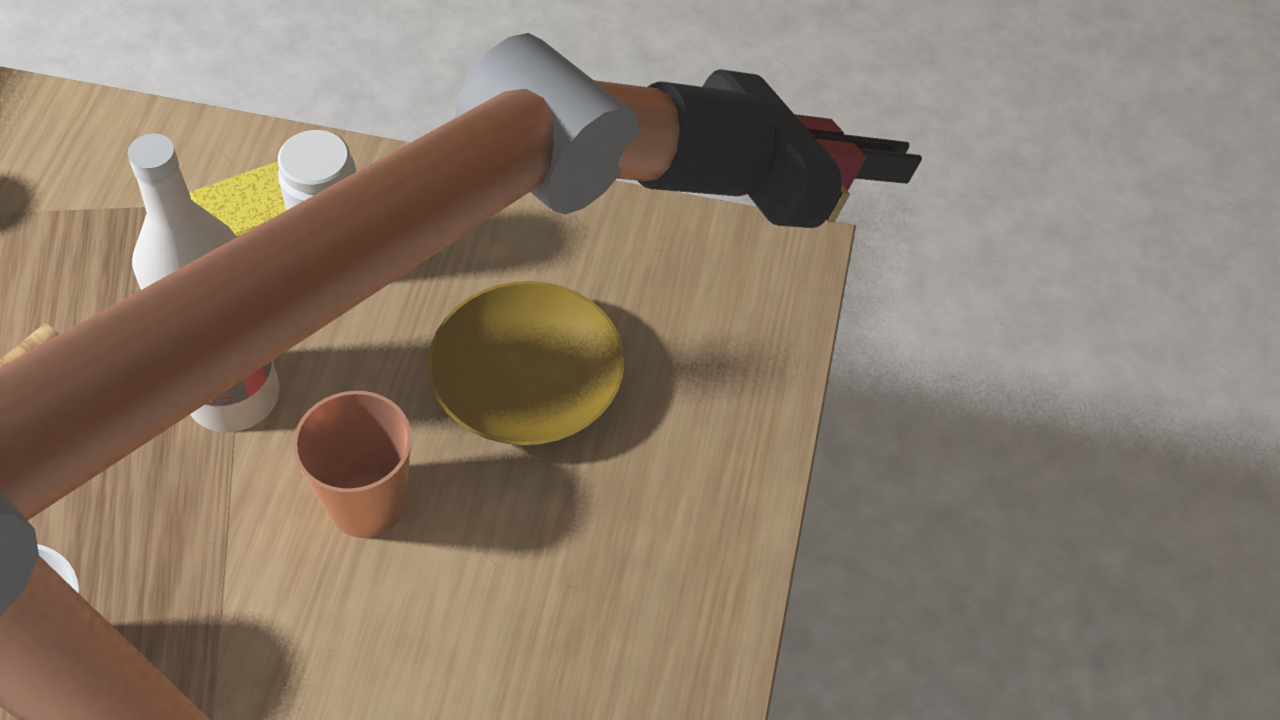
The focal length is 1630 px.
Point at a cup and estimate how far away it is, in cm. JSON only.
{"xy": [356, 458], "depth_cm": 127.5}
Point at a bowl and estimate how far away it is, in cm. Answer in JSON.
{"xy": [526, 363], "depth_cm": 134.9}
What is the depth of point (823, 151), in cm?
94.1
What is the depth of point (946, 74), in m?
2.748
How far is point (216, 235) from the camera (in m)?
1.152
